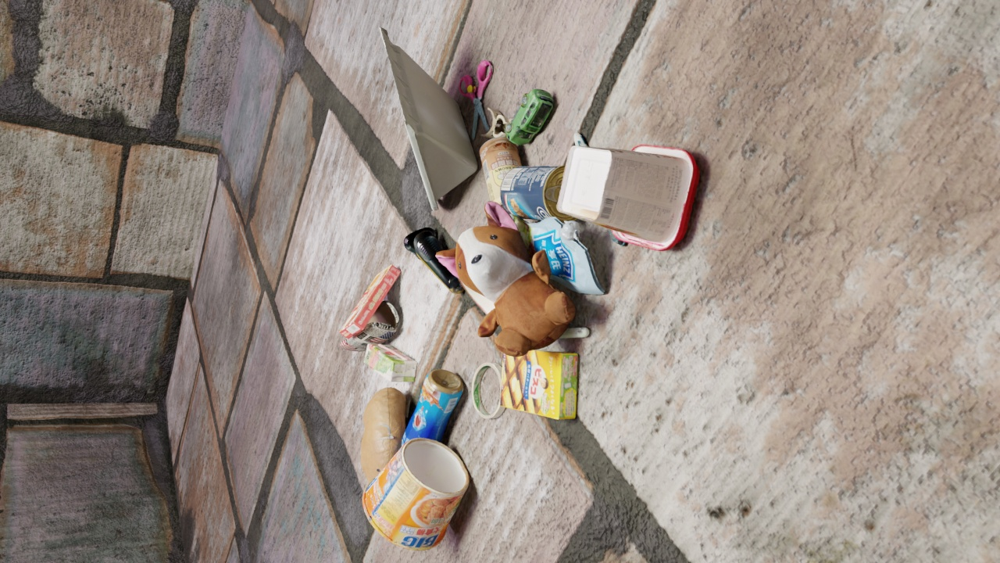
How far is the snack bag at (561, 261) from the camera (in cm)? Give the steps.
Opposite edges: (516, 218), (605, 293)
True size parallel to the image plane: about 15.7 cm
Size in pixels = sqrt((605 - 516)^2 + (293 - 218)^2) = 116 px
Focal length: about 720 px
Depth = focal length * true size / size in pixels = 720 * 15.7 / 116 = 97.4 cm
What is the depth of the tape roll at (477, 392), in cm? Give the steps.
Opposite edges: (485, 362), (491, 419)
True size parallel to the image plane: about 8.7 cm
Size in pixels = sqrt((491 - 485)^2 + (419 - 362)^2) = 57 px
Depth = focal length * true size / size in pixels = 720 * 8.7 / 57 = 109.9 cm
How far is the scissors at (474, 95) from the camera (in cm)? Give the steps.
Opposite edges: (480, 62), (473, 140)
True size parallel to the image plane: about 13.2 cm
Size in pixels = sqrt((480 - 473)^2 + (140 - 62)^2) = 78 px
Depth = focal length * true size / size in pixels = 720 * 13.2 / 78 = 121.8 cm
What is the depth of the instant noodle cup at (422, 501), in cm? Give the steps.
Opposite edges: (444, 445), (387, 540)
True size parallel to the image plane: about 17.5 cm
Size in pixels = sqrt((444 - 387)^2 + (540 - 445)^2) = 111 px
Depth = focal length * true size / size in pixels = 720 * 17.5 / 111 = 113.5 cm
